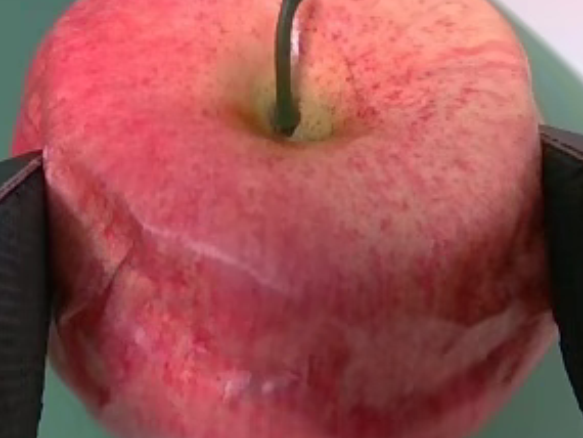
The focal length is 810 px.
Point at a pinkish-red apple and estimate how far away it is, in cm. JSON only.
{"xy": [295, 314], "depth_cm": 7.5}
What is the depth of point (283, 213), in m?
0.078
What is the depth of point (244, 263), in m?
0.075
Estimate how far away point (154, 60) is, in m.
0.095
